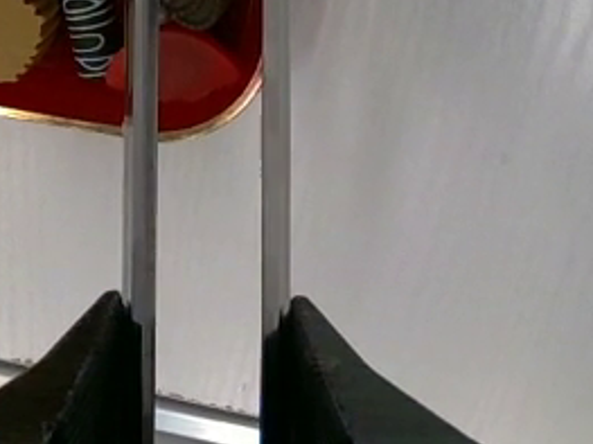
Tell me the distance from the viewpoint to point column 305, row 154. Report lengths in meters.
about 0.239 m
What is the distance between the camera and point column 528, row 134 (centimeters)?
about 23.2 cm
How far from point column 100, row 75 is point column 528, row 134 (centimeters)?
about 11.1 cm
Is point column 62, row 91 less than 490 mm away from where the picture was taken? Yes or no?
yes
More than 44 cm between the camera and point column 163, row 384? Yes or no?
no
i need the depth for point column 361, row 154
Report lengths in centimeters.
about 23.8 cm
